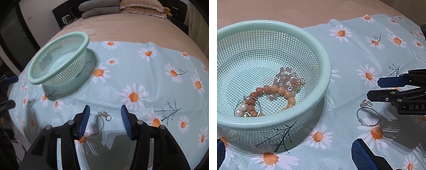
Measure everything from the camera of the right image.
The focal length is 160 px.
What's the distance between point (238, 160) and point (330, 26)? [mm] Tell me briefly. approx 393 mm
closer one? point (330, 26) / point (236, 167)
Tell me briefly. The nearer one is point (236, 167).
Give me the range from the camera to point (238, 160). [mm] Tell me briefly. About 173 mm.
